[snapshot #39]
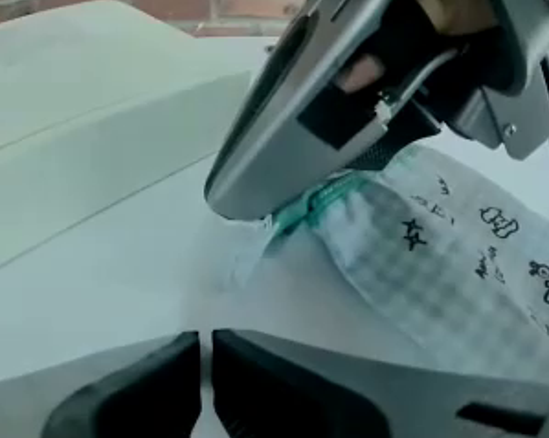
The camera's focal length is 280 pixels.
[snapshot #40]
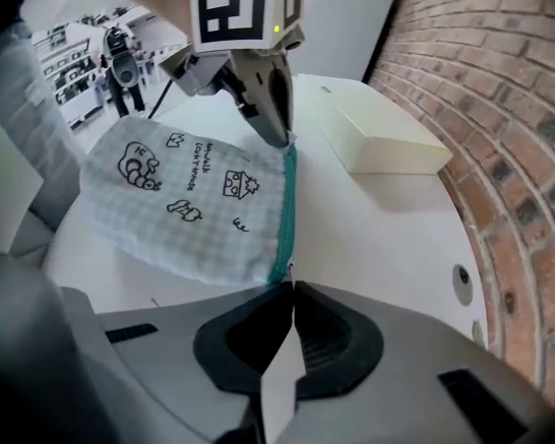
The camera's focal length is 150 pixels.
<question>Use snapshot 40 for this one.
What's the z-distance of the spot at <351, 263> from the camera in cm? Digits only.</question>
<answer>12.3</answer>
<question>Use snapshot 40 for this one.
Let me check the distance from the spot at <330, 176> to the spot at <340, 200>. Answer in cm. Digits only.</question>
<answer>3.8</answer>
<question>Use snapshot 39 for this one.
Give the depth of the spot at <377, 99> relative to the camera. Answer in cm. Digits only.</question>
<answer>8.2</answer>
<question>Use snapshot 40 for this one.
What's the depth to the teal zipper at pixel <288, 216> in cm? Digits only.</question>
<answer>12.1</answer>
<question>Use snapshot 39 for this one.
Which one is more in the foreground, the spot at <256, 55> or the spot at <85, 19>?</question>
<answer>spot at <85, 19></answer>
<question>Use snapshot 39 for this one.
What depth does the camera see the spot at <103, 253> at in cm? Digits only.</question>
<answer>12.1</answer>
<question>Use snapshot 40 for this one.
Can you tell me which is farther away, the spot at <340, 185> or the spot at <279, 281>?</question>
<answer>spot at <340, 185></answer>
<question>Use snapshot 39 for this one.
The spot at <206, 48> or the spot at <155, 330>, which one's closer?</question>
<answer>spot at <155, 330></answer>
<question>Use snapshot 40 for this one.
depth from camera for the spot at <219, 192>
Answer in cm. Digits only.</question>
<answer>11.8</answer>
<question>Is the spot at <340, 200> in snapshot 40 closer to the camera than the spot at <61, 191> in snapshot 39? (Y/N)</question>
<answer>N</answer>
